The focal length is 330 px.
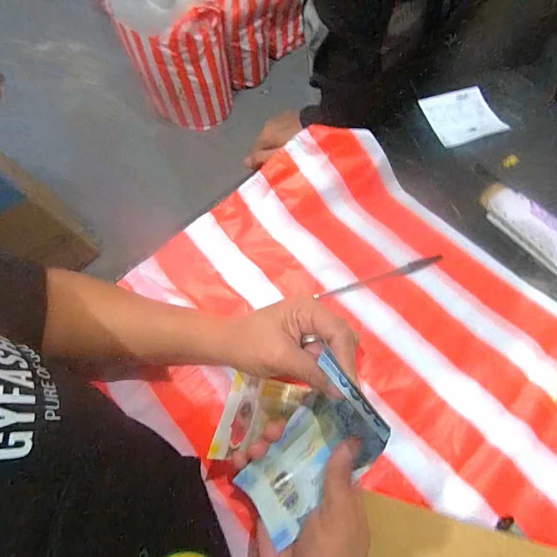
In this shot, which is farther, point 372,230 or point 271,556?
point 372,230

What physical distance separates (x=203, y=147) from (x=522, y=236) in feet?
4.995

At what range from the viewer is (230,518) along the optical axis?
0.904ft

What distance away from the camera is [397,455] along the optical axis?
0.297 metres

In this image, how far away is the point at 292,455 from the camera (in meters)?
0.254

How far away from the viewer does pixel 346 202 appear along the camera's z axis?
0.377 m

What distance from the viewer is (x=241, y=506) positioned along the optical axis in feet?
0.925

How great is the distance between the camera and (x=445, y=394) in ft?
1.034

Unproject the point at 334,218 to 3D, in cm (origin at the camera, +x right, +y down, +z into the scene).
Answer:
(6.4, -6.8, 37.5)

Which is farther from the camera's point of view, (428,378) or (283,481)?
(428,378)

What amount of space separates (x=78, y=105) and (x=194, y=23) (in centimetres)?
83.0

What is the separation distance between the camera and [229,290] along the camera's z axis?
339 millimetres

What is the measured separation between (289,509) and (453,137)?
46.4cm

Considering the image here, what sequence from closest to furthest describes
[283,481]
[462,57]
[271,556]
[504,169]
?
[271,556] < [283,481] < [504,169] < [462,57]

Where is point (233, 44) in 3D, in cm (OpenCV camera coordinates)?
(-18.9, -98.7, 138.0)

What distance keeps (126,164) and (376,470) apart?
1706 mm

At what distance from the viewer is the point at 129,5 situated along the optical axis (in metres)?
1.160

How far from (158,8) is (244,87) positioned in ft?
1.683

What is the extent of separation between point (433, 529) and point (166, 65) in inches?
62.24

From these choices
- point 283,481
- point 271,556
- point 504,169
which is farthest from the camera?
point 504,169

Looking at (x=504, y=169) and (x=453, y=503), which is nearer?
(x=453, y=503)

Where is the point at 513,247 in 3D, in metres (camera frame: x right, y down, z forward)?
(0.269, -0.035, 0.376)

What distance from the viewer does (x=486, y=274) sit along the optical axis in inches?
14.00
